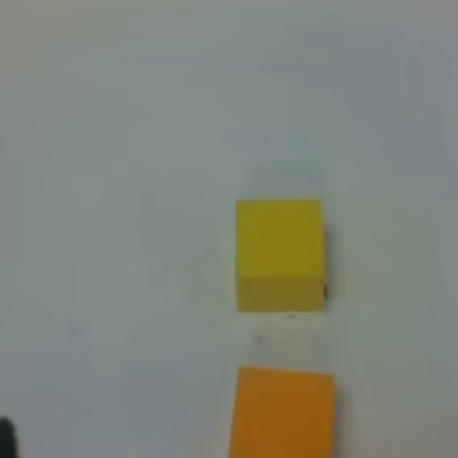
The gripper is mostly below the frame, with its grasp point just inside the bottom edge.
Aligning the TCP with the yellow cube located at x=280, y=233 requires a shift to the right.
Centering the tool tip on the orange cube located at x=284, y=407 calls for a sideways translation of 3 centimetres right.
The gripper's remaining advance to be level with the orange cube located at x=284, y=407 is 19 centimetres.
